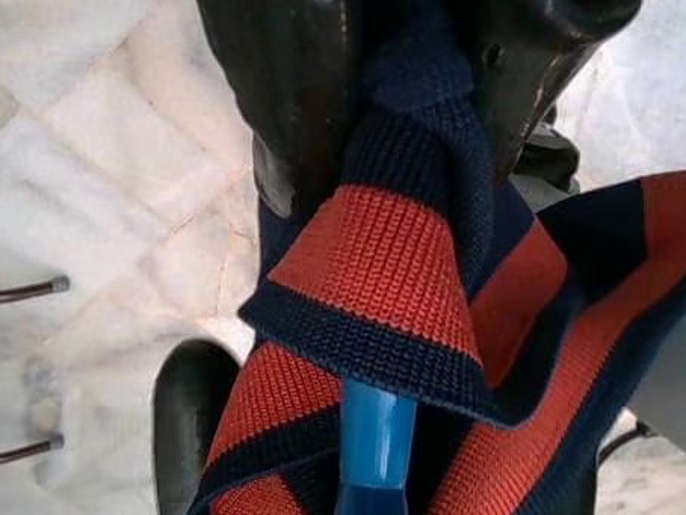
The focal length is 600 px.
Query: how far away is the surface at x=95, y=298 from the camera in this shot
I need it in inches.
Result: Approximately 42.2 inches.
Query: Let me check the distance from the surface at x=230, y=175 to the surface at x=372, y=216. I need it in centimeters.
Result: It comes to 91.3 centimeters.
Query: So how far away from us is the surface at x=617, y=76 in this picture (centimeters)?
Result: Maybe 79.0 centimeters.
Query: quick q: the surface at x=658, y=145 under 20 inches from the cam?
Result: no
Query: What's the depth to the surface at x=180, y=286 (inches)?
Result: About 41.7 inches from the camera.
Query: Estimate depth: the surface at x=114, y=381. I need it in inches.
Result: I'd say 46.5 inches.
